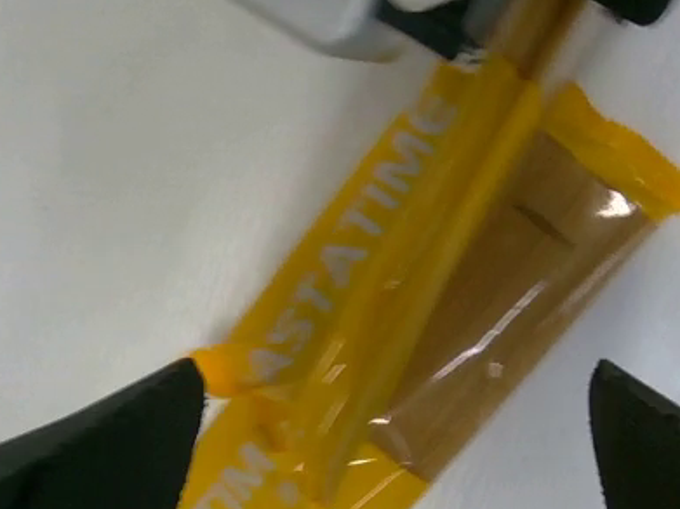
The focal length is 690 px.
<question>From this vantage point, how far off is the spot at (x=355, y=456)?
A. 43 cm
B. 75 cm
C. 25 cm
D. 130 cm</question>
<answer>C. 25 cm</answer>
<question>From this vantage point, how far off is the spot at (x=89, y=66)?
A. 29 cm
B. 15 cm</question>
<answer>A. 29 cm</answer>
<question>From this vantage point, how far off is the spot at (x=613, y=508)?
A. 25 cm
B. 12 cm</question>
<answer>B. 12 cm</answer>
